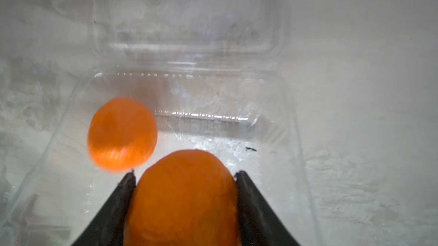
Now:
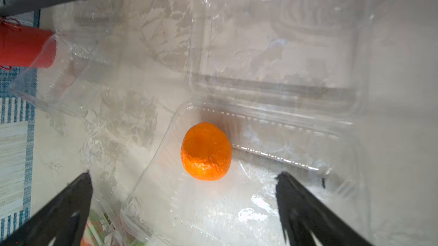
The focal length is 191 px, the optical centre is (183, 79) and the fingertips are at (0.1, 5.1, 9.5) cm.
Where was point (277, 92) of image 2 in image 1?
[205, 37]
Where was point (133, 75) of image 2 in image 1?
[15, 34]
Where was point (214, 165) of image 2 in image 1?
[134, 148]
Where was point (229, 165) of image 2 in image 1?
[155, 140]
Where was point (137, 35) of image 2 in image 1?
out of view
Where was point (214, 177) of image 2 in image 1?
[136, 162]
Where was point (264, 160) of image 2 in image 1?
[195, 122]
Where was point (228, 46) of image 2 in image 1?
out of view
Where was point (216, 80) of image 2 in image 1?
[134, 31]
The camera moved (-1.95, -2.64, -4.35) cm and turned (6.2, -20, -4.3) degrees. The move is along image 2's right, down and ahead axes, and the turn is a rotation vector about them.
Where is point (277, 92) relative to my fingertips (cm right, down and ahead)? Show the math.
Same point in image 1: (205, 37)
Lens distortion: small, but non-square pixels can throw off triangulation
Depth by eye ~ 20.8 cm
Right of the camera = (x - centre x) * depth / focal length = (277 - 183) * 20.8 / 191 = 10.2 cm
Down from the camera = (y - centre y) * depth / focal length = (92 - 79) * 20.8 / 191 = 1.4 cm
From the fingertips = (right, down, depth) - fingertips = (10.2, 1.4, 20.8) - (0.1, 5.1, 9.5) = (10.1, -3.7, 11.3) cm
Between the fingers? no
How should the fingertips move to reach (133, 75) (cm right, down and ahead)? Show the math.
Same point in image 1: (15, 34)
Lens distortion: small
With the camera's turn undone = (15, 34) rotated by (-6.2, 20, 4.3) degrees = (112, 54)
Disparity in x = 112 - 133 = -21 px
Pixels from centre = 112 - 183 = -71 px
Depth = (focal length * move right - pixels from centre * move ahead) / disparity = (191 * (-1.95) - (-71) * (-4.35)) / (-21) = (-372.45 - 308.85) / (-21) = -681.3 / (-21) = 32.4 cm
Right of the camera ~ -8.6 cm
Down from the camera ~ -0.5 cm
From the fingertips = (right, down, depth) - fingertips = (-8.6, -0.5, 32.4) - (0.1, 5.1, 9.5) = (-8.7, -5.6, 22.9) cm
Between the fingers? no
